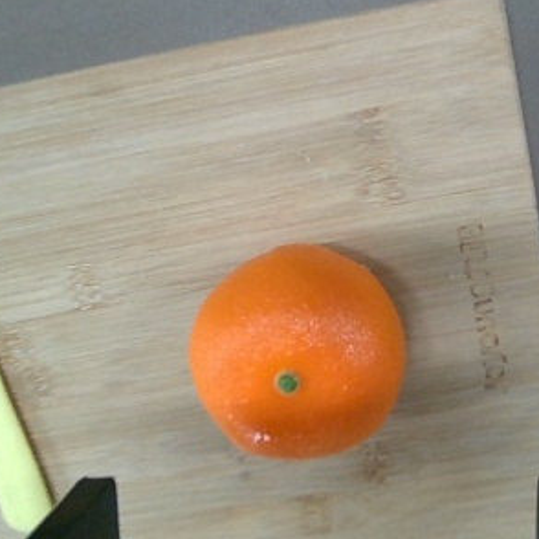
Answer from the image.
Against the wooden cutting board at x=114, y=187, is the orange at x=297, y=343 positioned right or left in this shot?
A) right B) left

A

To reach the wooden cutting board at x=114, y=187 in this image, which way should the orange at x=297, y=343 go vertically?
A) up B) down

A

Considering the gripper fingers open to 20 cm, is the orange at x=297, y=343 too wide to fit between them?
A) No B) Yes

A

